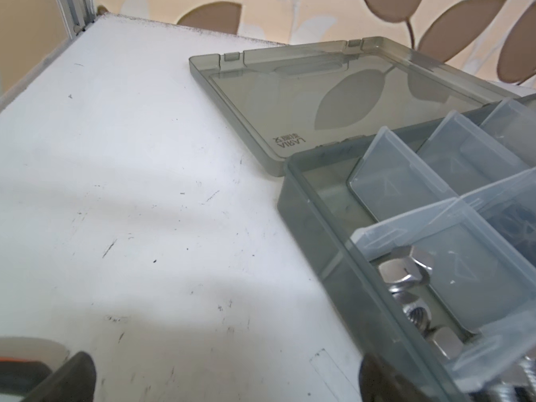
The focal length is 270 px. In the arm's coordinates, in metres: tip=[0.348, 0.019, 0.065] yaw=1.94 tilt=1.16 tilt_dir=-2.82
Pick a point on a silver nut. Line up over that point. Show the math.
Silver nut: pixel (400, 272)
Where the gripper would land: (217, 391)
Offset right in the picture ≈ 0.096 m
Offset up in the picture ≈ 0.049 m
Picture right, in the arm's axes = (cos(yaw), sin(yaw)) = (cos(1.94), sin(1.94)) = (-0.361, 0.933)
Picture up, in the arm's axes = (-sin(yaw), cos(yaw)) = (-0.933, -0.361)
Move = offset right * picture right + offset up * picture up = 0.096 * (-0.361, 0.933) + 0.049 * (-0.933, -0.361) = (-0.080, 0.072) m
Target = tip + move = (0.348, 0.019) + (-0.080, 0.072) = (0.268, 0.091) m
Distance to move = sqrt((-0.080)^2 + 0.072^2) = 0.108 m
Lined up before moving (within 0.02 m)? 0.108 >= 0.02, so no
